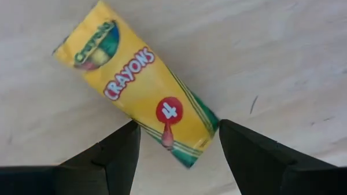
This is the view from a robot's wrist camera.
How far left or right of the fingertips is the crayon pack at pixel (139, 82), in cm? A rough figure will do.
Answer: My estimate is 2 cm left.
